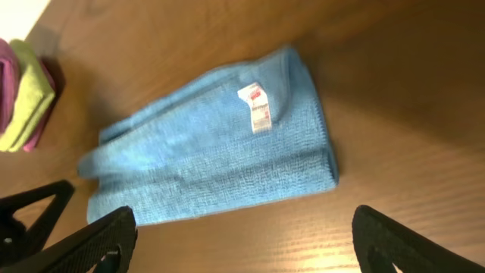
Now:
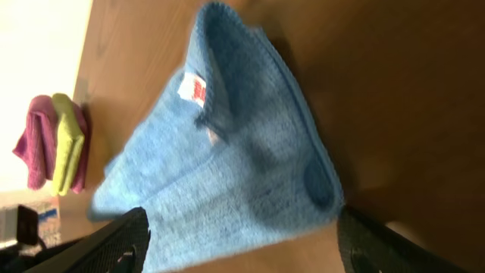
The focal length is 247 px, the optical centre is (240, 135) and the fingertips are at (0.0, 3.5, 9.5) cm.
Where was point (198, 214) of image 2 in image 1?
[233, 179]
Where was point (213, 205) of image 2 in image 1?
[248, 173]
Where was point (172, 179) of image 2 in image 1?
[200, 151]
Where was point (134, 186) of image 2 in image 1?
[155, 151]
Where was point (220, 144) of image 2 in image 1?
[261, 133]
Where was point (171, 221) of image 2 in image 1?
[196, 182]
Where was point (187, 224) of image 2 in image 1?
[221, 184]
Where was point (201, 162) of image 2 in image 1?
[237, 142]
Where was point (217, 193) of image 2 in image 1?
[250, 166]
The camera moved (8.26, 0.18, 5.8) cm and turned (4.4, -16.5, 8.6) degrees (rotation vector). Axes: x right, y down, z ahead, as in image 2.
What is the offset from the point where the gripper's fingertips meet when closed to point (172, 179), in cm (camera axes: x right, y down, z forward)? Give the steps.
Same point in image 1: (200, 151)
Lens distortion: small
With the camera's turn undone = (200, 151) rotated by (-4.4, 16.5, -8.6) degrees = (276, 171)
Parallax in x = 276 - 172 = 104 px
Pixels from centre = 276 - 240 = 36 px
Depth = (focal length * move right - pixels from centre * move ahead) / parallax = (247 * 8.26 - 36 * 5.8) / 104 = (2040.22 - 208.8) / 104 = 1831.42 / 104 = 17.6 cm
Right of the camera = (x - centre x) * depth / focal length = (172 - 240) * 17.6 / 247 = -4.8 cm
Down from the camera = (y - centre y) * depth / focal length = (179 - 135) * 17.6 / 247 = 3.1 cm
Offset = (right, down, depth) - fingertips = (-4.8, 3.1, 17.6) - (0.0, 3.5, 9.5) = (-4.8, -0.4, 8.1) cm
Would the fingertips close on that exact spot? no
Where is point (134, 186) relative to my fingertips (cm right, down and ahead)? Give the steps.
Same point in image 1: (155, 151)
Lens distortion: small
With the camera's turn undone = (155, 151) rotated by (-4.4, 16.5, -8.6) degrees = (233, 176)
Parallax in x = 233 - 134 = 99 px
Pixels from centre = 233 - 240 = -7 px
Depth = (focal length * move right - pixels from centre * move ahead) / parallax = (247 * 8.26 - (-7) * 5.8) / 99 = (2040.22 - (-40.6)) / 99 = 2080.82 / 99 = 21.0 cm
Right of the camera = (x - centre x) * depth / focal length = (134 - 240) * 21.0 / 247 = -9.0 cm
Down from the camera = (y - centre y) * depth / focal length = (186 - 135) * 21.0 / 247 = 4.3 cm
Offset = (right, down, depth) - fingertips = (-9.0, 4.3, 21.0) - (0.0, 3.5, 9.5) = (-9.0, 0.8, 11.5) cm
Would the fingertips close on that exact spot? no
